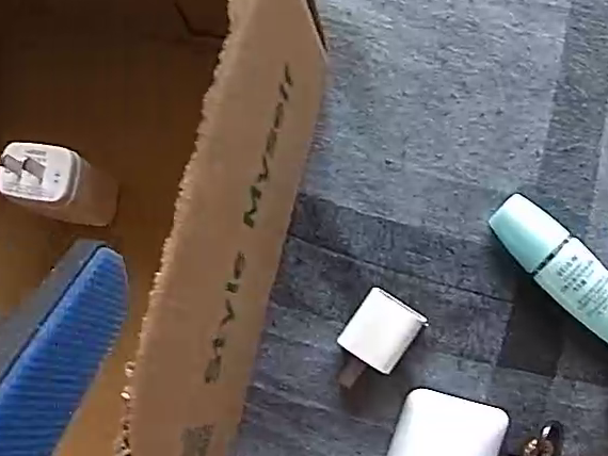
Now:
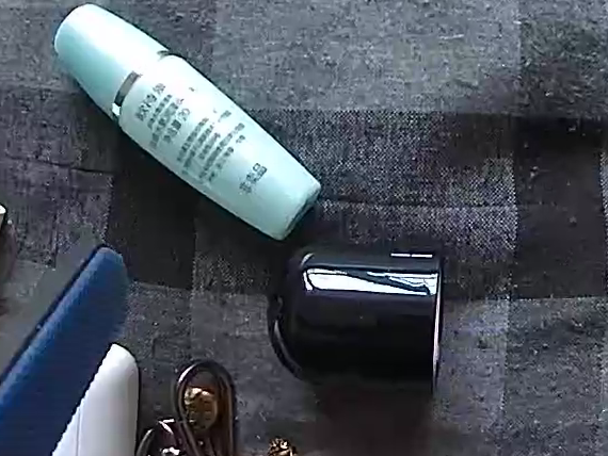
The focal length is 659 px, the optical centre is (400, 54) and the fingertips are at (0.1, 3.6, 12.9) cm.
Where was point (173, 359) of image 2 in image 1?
[531, 419]
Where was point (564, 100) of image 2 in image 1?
out of view
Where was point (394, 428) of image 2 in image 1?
out of view
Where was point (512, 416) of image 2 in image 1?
out of view
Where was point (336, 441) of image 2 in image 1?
out of view
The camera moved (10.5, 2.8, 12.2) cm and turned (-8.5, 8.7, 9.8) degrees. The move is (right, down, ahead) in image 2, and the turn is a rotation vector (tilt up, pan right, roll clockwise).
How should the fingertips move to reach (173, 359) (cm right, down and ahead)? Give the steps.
Same point in image 1: (531, 419)
Lens distortion: too large to triangulate
Estimated depth ≈ 16.2 cm
Right of the camera ≈ -6.4 cm
Down from the camera ≈ 8.5 cm
From the fingertips = (right, down, depth) - fingertips = (-6.4, 8.5, 16.2) - (0.1, 3.6, 12.9) = (-6.5, 4.9, 3.3) cm
Between the fingers? no
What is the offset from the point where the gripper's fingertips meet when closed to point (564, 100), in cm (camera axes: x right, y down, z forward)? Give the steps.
Same point in image 1: out of view, so can't triangulate
Estimated depth ≈ 18.3 cm
Right of the camera = (x - centre x) * depth / focal length = (564 - 400) * 18.3 / 659 = 4.6 cm
Down from the camera = (y - centre y) * depth / focal length = (100 - 54) * 18.3 / 659 = 1.3 cm
From the fingertips = (right, down, depth) - fingertips = (4.6, 1.3, 18.3) - (0.1, 3.6, 12.9) = (4.5, -2.3, 5.4) cm
Between the fingers? no
